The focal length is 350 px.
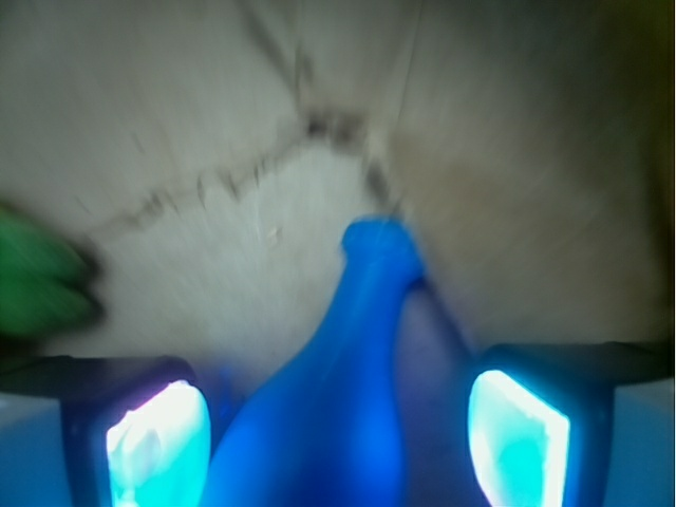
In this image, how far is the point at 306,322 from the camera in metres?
0.08

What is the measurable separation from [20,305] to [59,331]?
1.6 centimetres

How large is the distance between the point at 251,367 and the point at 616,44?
110 mm

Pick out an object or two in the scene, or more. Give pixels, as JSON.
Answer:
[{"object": "blue bottle", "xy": [327, 412]}]

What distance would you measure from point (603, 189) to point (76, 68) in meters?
0.13

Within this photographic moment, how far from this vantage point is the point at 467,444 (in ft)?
0.25

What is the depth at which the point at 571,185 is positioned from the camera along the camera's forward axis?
0.08 metres

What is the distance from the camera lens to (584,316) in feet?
0.23

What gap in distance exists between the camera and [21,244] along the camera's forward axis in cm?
6.1

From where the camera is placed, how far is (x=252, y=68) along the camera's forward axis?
8.0cm

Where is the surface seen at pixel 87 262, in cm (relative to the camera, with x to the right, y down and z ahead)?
(-5.3, 0.1, 7.6)

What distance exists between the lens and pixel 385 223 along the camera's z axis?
0.252 feet

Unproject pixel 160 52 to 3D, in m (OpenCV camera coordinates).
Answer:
(-0.039, -0.050, 0.080)

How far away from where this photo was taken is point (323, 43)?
0.253ft

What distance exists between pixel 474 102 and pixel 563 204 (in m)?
0.03
